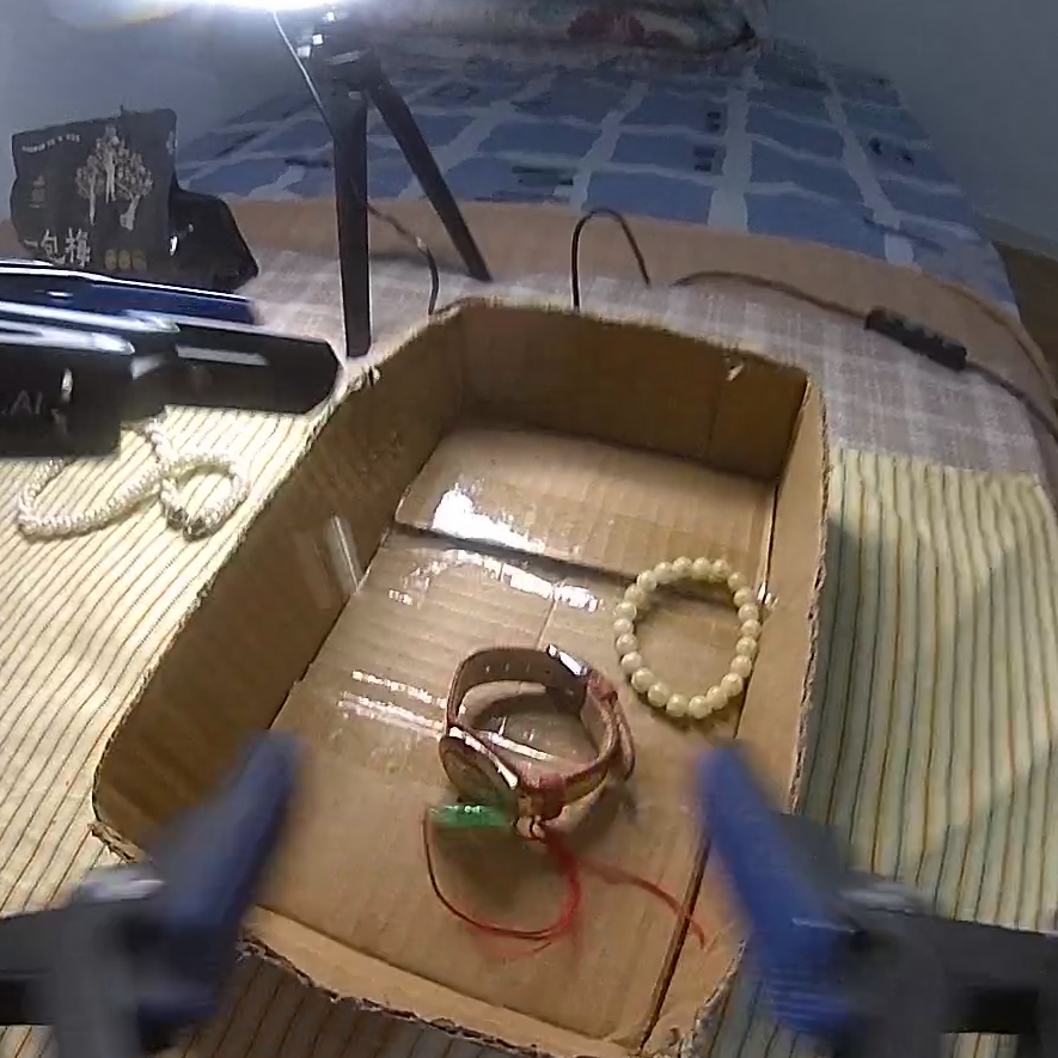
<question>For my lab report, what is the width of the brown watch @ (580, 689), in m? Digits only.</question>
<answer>0.060</answer>
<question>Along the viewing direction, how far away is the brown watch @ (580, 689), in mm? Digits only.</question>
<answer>241</answer>
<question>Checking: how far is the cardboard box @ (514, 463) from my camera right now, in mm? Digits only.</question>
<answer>330</answer>
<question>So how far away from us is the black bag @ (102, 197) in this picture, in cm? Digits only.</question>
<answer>43.5</answer>
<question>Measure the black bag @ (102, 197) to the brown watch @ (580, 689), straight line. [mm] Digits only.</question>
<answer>473</answer>
